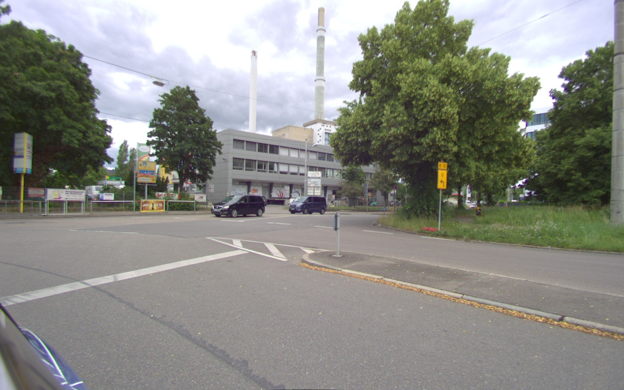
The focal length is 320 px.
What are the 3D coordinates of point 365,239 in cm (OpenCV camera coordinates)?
(223, 171, 1251)

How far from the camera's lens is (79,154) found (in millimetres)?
28656

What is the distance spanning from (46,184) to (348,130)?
25.9 meters

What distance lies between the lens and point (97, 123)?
26.0m

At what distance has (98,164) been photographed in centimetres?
2626

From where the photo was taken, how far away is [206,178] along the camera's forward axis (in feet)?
105

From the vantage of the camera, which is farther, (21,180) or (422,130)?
(21,180)

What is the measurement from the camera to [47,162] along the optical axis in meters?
24.0

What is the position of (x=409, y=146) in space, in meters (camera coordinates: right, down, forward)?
(5.51, -2.50, 17.48)

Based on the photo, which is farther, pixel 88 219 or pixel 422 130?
pixel 88 219

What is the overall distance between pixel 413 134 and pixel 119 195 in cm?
2319

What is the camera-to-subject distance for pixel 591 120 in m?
28.9

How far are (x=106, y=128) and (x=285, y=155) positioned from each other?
38123mm

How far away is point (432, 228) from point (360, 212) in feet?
117

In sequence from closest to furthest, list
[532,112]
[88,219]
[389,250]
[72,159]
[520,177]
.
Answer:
[389,250] < [532,112] < [88,219] < [72,159] < [520,177]

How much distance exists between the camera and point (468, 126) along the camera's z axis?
17.3 metres

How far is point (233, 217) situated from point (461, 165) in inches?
573

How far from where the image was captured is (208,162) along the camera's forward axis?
1218 inches

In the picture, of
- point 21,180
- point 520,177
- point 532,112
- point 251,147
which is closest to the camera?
point 532,112

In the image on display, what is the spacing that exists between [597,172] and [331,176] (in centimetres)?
4795

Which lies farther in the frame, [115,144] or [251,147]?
[251,147]

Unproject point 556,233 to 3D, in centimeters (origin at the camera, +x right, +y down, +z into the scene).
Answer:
(962, 149, 1251)

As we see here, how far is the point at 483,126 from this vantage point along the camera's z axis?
16617 mm
